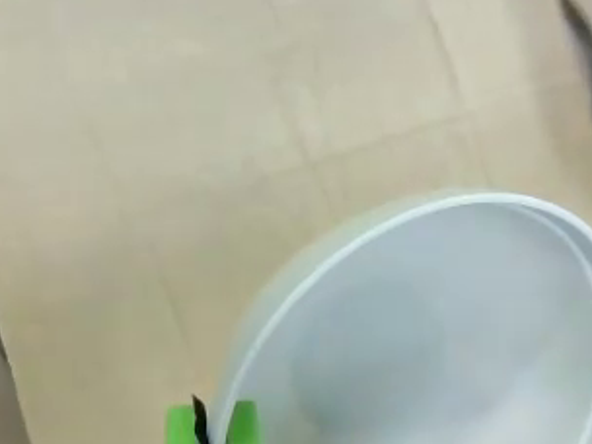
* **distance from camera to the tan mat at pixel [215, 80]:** 373 mm
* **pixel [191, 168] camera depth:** 377 mm
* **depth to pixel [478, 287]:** 170 mm
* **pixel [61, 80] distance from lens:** 363 mm
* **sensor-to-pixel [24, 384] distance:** 378 mm
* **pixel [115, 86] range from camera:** 366 mm
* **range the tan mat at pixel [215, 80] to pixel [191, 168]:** 49 mm
